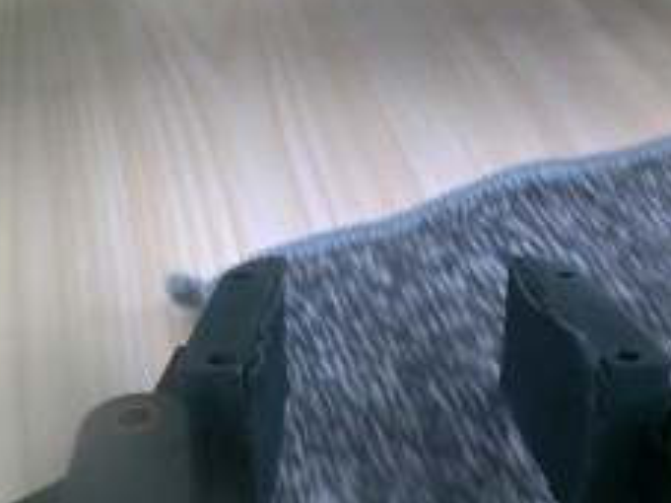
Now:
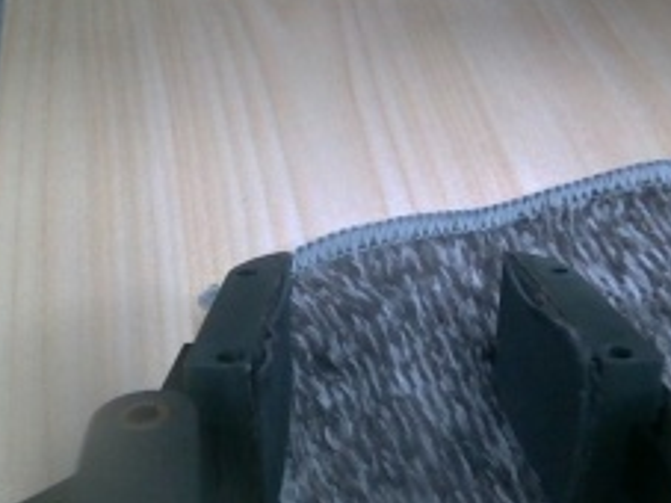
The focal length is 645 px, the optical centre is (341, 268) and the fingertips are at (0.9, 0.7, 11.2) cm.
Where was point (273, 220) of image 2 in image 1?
[213, 244]
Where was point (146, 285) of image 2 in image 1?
[106, 309]
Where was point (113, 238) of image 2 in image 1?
[76, 271]
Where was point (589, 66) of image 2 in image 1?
[486, 88]
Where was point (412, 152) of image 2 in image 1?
[332, 175]
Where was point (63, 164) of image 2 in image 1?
[31, 210]
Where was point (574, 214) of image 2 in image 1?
[468, 214]
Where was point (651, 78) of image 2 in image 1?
[540, 94]
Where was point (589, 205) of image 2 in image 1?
[480, 204]
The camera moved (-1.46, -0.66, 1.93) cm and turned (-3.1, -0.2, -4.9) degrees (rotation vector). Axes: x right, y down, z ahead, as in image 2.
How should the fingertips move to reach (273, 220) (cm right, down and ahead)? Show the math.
In image 1: (213, 244)
Lens distortion: small
Corrected for the turn = (213, 244) rotated by (3.1, 0.2, 4.9) degrees = (219, 198)
Parallax in x = 219 - 273 = -54 px
Pixels from centre = 219 - 341 = -122 px
Depth = (focal length * move right - pixels from centre * move ahead) / parallax = (645 * (-1.46) - (-122) * 1.93) / (-54) = (-941.7 - (-235.46)) / (-54) = -706.24 / (-54) = 13.1 cm
Right of the camera = (x - centre x) * depth / focal length = (273 - 341) * 13.1 / 645 = -1.4 cm
Down from the camera = (y - centre y) * depth / focal length = (220 - 268) * 13.1 / 645 = -1.0 cm
Offset = (right, down, depth) - fingertips = (-1.4, -1.0, 13.1) - (0.9, 0.7, 11.2) = (-2.3, -1.7, 1.9) cm
Between the fingers? no
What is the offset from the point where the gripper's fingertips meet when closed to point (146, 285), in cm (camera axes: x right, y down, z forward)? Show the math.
In image 1: (106, 309)
Lens distortion: small
Corrected for the turn = (106, 309) rotated by (3.1, 0.2, 4.9) degrees = (108, 254)
Parallax in x = 108 - 146 = -38 px
Pixels from centre = 108 - 341 = -233 px
Depth = (focal length * move right - pixels from centre * move ahead) / parallax = (645 * (-1.46) - (-233) * 1.93) / (-38) = (-941.7 - (-449.69)) / (-38) = -492.01 / (-38) = 12.9 cm
Right of the camera = (x - centre x) * depth / focal length = (146 - 341) * 12.9 / 645 = -3.9 cm
Down from the camera = (y - centre y) * depth / focal length = (285 - 268) * 12.9 / 645 = 0.3 cm
Offset = (right, down, depth) - fingertips = (-3.9, 0.3, 12.9) - (0.9, 0.7, 11.2) = (-4.8, -0.4, 1.7) cm
Between the fingers? no
